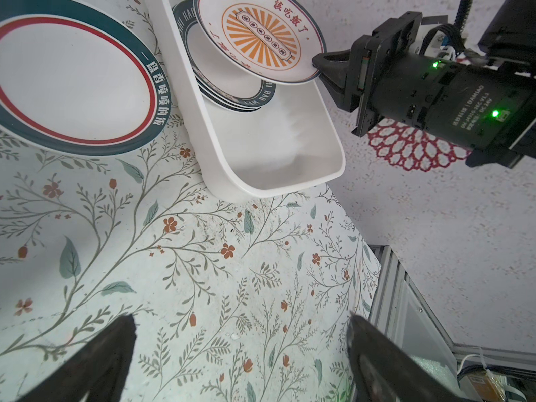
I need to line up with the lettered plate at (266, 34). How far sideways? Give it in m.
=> Right by 0.032m.
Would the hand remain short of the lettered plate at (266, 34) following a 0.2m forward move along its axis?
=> Yep.
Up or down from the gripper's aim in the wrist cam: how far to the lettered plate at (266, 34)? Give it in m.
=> Up by 0.137m.
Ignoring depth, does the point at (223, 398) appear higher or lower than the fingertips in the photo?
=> Lower.
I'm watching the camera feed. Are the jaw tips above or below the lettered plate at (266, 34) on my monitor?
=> Below.
